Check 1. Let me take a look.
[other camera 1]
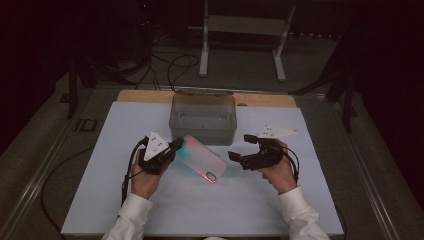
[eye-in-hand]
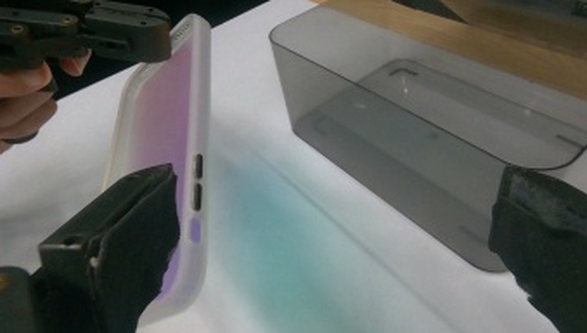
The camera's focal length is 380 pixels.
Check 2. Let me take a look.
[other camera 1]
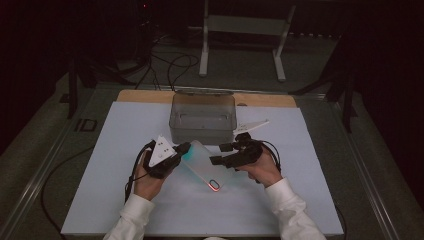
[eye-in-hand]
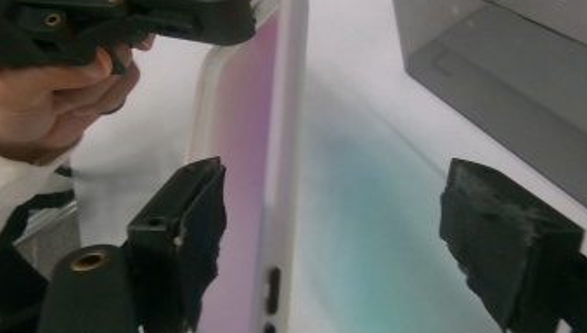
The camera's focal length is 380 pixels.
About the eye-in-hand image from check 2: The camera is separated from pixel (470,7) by 0.181 m.
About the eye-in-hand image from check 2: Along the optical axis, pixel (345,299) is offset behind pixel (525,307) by 0.146 m.
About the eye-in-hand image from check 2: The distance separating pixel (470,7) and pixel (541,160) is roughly 0.094 m.
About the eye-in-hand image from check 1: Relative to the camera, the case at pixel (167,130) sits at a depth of 0.183 m.
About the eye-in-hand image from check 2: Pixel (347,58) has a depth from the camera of 0.327 m.
